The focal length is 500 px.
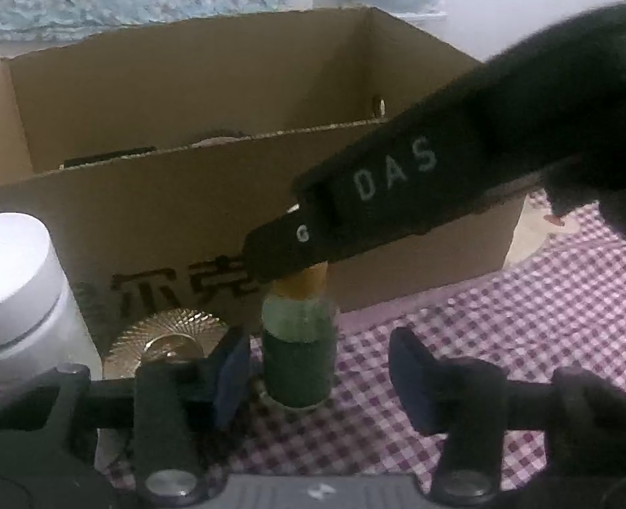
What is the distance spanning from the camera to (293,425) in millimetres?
219

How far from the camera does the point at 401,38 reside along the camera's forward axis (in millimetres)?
346

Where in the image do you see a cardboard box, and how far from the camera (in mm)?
[181, 193], 192 mm

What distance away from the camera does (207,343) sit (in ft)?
0.66

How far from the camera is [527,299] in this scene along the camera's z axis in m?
0.28

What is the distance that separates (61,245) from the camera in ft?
0.62

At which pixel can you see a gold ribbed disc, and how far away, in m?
(165, 334), 0.203 m

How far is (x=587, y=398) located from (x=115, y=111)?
14.92 inches

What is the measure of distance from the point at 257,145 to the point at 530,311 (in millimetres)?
187

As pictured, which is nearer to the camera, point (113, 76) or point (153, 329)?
point (153, 329)

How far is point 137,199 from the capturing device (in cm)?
18.7

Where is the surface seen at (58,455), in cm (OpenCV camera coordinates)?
(-3.9, 3.1, 6.5)

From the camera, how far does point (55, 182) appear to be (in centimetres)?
17.1

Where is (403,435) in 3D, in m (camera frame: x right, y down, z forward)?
(0.040, 0.083, 0.215)

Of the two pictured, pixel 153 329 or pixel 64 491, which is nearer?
pixel 64 491

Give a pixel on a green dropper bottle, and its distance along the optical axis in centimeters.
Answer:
(300, 354), 18.6 centimeters

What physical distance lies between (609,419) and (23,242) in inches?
6.79

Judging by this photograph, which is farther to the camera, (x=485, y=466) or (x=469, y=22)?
(x=469, y=22)

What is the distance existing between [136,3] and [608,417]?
1.49 m

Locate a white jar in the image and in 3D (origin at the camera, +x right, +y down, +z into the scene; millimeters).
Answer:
[2,293], at (-96, 14, 133)

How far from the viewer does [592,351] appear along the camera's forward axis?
0.25 meters
